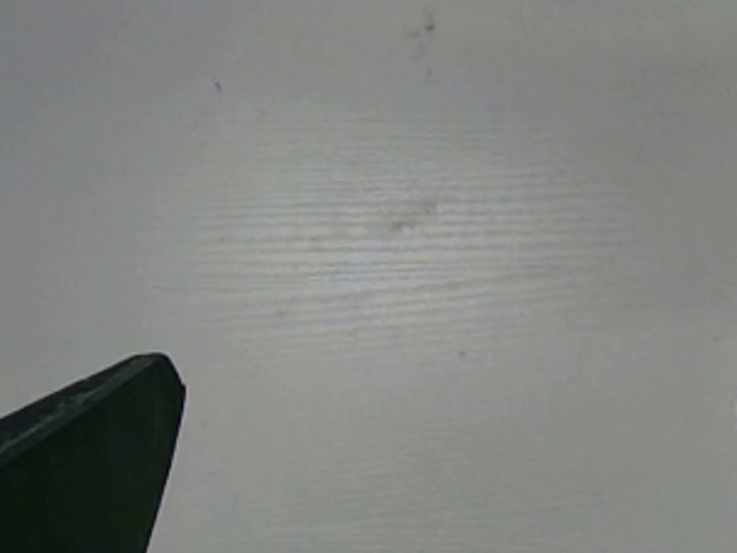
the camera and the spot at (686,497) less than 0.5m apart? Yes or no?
Yes.
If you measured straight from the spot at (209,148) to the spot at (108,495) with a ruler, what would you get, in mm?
306mm.
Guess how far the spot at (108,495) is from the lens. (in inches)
5in.
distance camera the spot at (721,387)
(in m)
0.36m.
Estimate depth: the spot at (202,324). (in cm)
40cm.
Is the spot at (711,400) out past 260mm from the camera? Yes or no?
Yes.
